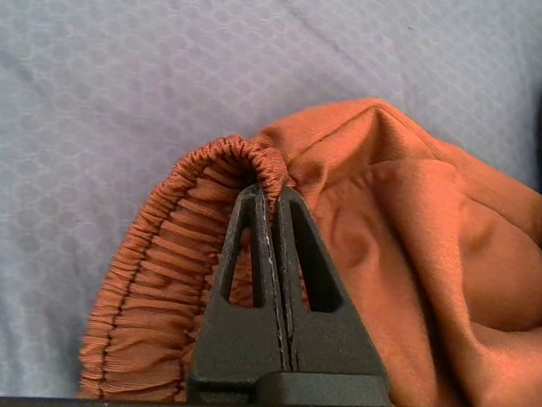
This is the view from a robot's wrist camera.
Who is nearer to the camera, the point at x=275, y=33 or the gathered waistband at x=168, y=226? The gathered waistband at x=168, y=226
Distance of the point at x=238, y=22 from camera < 2 inches? Yes or no? No
depth from camera for the point at x=100, y=329 4.4 inches
Report the point-to-point distance between the gathered waistband at x=168, y=226 and the point at x=238, y=22. 3.5 inches
Please verify whether the lens is less than 3 inches from the point at x=53, y=104. Yes or no? No
From the camera's point of view, is the point at x=324, y=160 more than 2 inches away? Yes or no? Yes
